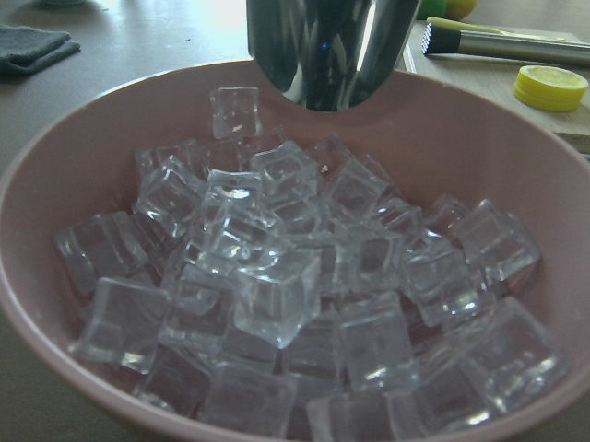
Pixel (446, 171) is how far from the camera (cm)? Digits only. 21.3
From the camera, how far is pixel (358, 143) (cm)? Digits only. 23.3
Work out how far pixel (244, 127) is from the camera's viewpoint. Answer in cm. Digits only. 22.4
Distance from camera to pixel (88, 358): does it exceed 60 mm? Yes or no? yes
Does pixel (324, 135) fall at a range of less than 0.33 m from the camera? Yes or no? yes
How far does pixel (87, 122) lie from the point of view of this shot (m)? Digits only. 0.173
